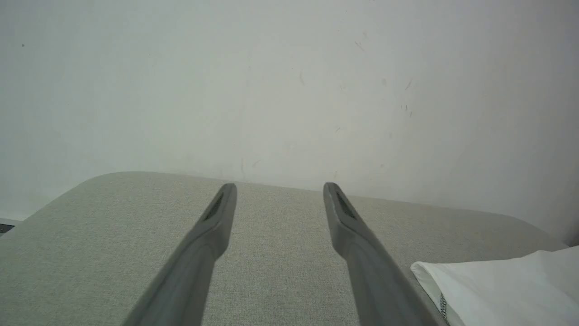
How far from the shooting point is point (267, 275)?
24.8 cm

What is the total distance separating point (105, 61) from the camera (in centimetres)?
47.0

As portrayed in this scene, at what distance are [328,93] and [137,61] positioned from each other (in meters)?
0.433

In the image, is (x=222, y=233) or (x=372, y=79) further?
(x=372, y=79)

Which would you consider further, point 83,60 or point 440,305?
point 83,60

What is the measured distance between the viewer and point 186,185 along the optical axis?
16.52 inches

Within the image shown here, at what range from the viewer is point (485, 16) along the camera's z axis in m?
0.482

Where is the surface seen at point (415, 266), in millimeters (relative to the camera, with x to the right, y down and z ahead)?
(166, 144, 285)

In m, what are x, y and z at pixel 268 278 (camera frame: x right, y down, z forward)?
(-0.022, 0.136, 0.247)

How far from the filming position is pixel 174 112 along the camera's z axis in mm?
527

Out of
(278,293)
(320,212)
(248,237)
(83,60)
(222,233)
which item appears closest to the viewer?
(222,233)

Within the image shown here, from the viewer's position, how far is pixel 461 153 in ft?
2.050

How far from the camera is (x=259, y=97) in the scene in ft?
1.722

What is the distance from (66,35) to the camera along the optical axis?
1.449ft

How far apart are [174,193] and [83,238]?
0.142m

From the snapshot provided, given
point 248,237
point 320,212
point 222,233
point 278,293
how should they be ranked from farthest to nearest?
point 320,212
point 248,237
point 278,293
point 222,233

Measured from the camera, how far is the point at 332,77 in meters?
0.517

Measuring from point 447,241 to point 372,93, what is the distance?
34.9 centimetres

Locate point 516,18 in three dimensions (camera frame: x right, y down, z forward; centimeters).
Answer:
(53.9, -32.7, 48.6)

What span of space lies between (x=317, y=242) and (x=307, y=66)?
0.377 metres

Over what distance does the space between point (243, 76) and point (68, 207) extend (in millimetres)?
390

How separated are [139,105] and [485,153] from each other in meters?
0.940

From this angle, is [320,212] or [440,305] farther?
[320,212]
